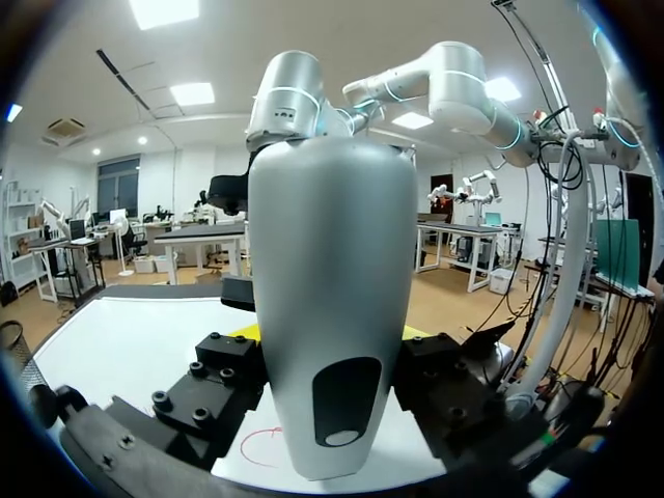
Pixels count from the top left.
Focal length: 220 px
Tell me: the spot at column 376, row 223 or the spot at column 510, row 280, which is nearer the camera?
the spot at column 376, row 223
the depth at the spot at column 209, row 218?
3349 mm
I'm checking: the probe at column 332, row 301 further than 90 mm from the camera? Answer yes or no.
no
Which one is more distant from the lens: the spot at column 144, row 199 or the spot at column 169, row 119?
the spot at column 144, row 199
